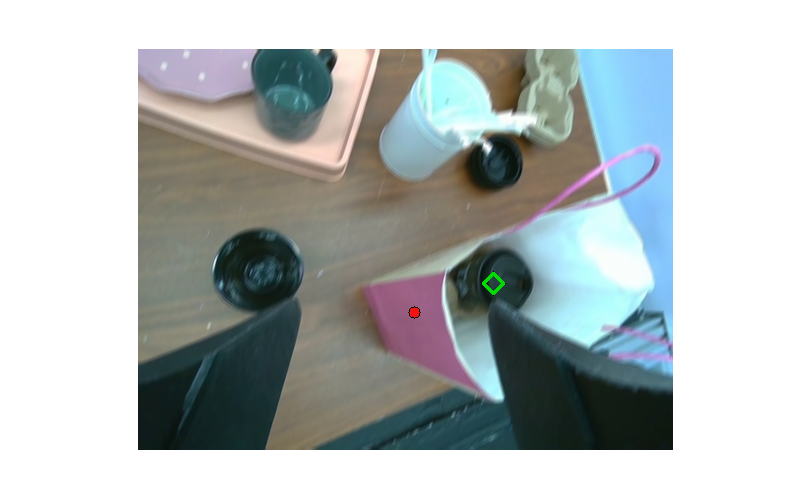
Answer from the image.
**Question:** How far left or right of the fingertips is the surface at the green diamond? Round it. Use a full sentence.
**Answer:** Lining my fingers up with the surface at the green diamond takes a sideways move of 12 cm right.

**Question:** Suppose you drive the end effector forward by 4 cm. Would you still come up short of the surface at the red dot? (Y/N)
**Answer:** Y

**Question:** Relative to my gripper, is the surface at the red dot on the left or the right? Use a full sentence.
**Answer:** Compared with the jaws, the surface at the red dot is off to the right.

